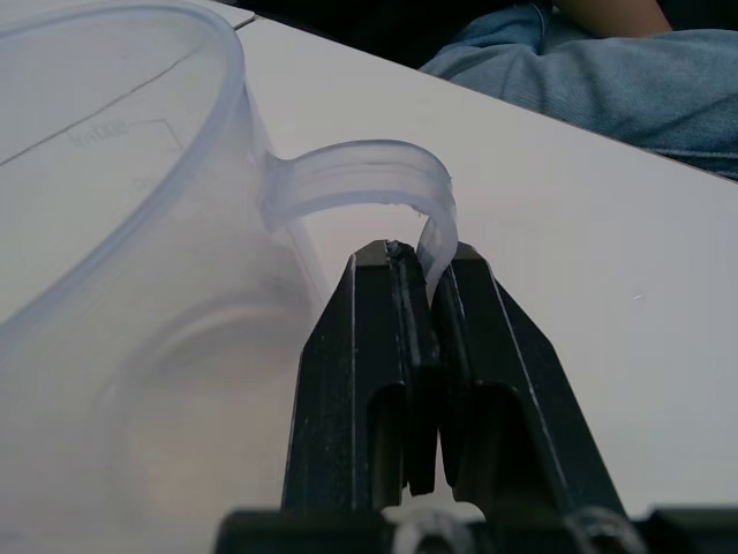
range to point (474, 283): 6.9 cm
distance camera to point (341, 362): 6.0 cm
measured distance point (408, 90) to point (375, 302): 18.3 cm
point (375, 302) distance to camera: 6.6 cm
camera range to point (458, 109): 21.2 cm
